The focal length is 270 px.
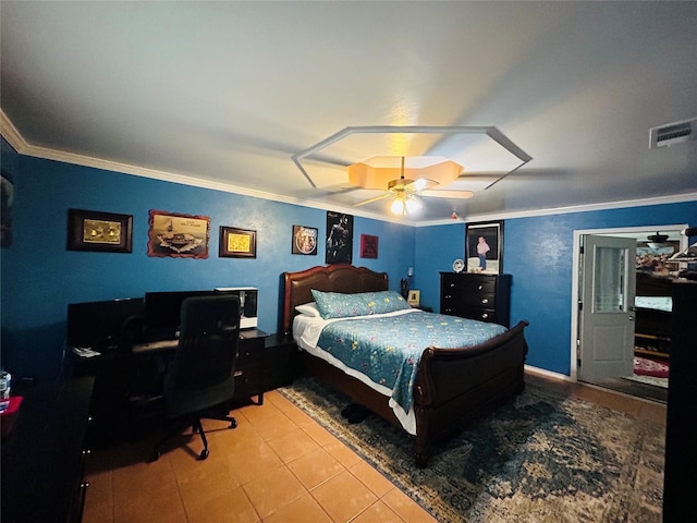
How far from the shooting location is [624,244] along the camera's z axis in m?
3.67

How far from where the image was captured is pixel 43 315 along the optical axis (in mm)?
2299

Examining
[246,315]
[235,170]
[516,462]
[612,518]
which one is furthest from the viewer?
[246,315]

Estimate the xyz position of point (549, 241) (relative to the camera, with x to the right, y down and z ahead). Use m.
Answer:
(2.95, -0.30, 4.00)

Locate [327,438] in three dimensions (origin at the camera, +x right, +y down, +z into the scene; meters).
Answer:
(-0.18, 1.52, 2.35)

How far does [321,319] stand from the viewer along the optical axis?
3.40m

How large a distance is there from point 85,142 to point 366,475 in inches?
130

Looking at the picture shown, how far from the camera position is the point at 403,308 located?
430cm

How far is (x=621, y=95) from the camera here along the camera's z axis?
53.2 inches

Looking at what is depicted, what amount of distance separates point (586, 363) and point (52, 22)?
5545mm

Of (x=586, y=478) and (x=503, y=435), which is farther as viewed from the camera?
(x=503, y=435)

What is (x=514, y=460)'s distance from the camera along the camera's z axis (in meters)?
2.10

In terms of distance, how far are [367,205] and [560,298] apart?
121 inches

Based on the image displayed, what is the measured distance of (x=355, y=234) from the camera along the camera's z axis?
15.3 ft

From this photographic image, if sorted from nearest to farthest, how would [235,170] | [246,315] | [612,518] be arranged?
[612,518] → [235,170] → [246,315]

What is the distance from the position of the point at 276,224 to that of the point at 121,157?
1719 millimetres

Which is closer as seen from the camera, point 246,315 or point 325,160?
point 325,160

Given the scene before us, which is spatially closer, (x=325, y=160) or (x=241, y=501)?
(x=241, y=501)

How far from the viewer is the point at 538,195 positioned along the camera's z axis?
329 centimetres

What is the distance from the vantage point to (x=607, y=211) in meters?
3.53

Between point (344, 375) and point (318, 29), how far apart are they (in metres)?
2.71

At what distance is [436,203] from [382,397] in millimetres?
2663

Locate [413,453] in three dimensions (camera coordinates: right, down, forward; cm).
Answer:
(50, 148, 210)
